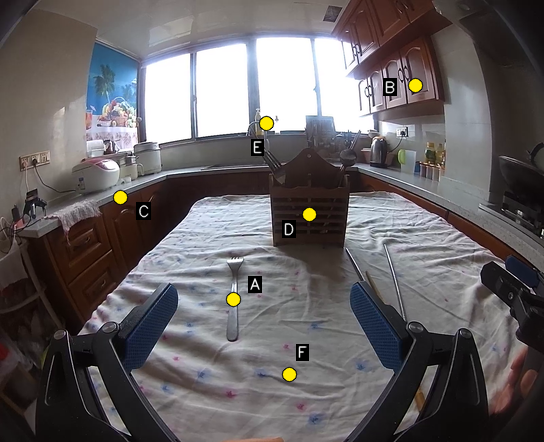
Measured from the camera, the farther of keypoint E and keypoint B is keypoint E.
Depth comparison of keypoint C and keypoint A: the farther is keypoint C.
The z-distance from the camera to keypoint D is 37.8 centimeters.
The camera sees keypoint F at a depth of 15.5 centimeters.
